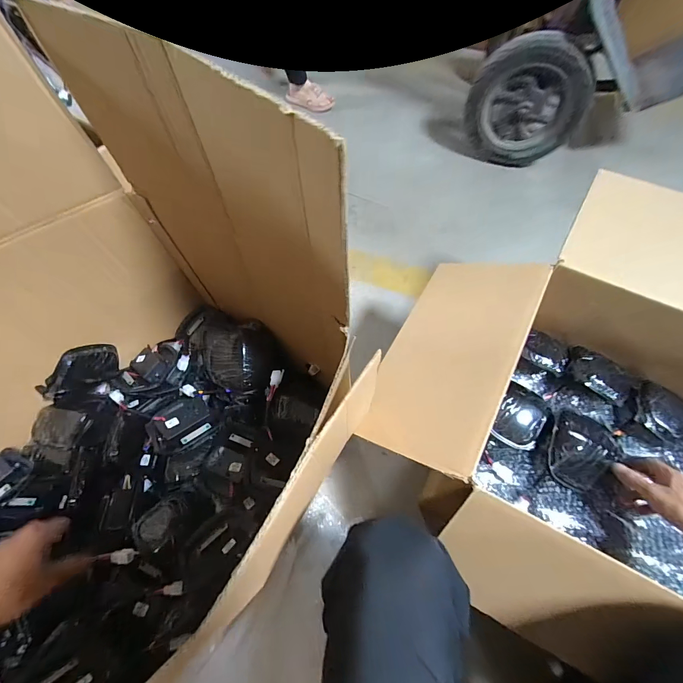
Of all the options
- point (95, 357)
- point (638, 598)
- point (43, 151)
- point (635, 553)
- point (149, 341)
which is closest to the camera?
point (638, 598)

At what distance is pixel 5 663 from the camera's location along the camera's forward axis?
47.3 cm

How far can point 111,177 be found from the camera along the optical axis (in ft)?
1.679

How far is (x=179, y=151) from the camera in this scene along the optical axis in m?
0.394

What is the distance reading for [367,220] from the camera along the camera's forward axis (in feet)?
3.917

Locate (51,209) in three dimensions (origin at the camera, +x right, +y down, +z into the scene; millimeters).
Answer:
(-447, -203, 519)

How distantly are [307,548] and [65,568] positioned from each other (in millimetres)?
424

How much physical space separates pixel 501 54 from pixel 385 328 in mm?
963

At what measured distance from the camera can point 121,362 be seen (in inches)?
29.81

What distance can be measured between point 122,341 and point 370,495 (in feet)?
2.169

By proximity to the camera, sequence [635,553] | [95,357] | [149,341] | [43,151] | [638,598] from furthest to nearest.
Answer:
[149,341]
[95,357]
[635,553]
[43,151]
[638,598]

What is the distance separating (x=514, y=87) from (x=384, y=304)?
88.5cm

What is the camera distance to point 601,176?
142.4 cm

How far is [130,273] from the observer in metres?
0.661

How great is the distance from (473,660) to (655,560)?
1.193ft

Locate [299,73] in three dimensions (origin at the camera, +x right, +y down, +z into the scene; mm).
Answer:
(-185, -1185, 1494)

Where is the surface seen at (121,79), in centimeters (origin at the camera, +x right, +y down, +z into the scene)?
(-22.8, -27.1, 35.0)

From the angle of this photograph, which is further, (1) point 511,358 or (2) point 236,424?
(2) point 236,424

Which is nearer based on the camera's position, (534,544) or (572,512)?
(534,544)

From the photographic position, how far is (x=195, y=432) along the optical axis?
0.624m

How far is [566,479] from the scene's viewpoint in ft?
1.885

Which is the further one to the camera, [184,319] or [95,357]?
[184,319]

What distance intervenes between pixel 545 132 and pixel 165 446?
153.9 centimetres
